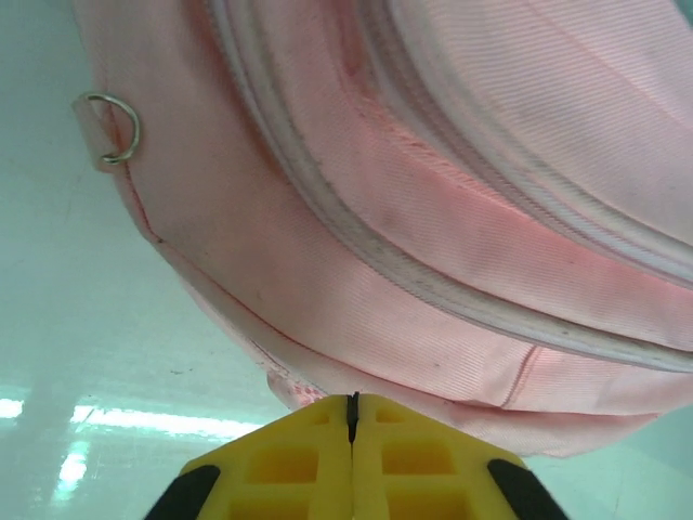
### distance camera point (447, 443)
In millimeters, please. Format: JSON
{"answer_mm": 69}

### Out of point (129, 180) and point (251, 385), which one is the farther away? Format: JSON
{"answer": "point (251, 385)"}

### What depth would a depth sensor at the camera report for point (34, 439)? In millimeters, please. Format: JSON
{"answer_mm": 156}

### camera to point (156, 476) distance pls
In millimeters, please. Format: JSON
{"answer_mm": 177}

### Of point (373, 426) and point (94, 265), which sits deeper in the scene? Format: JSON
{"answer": "point (94, 265)"}

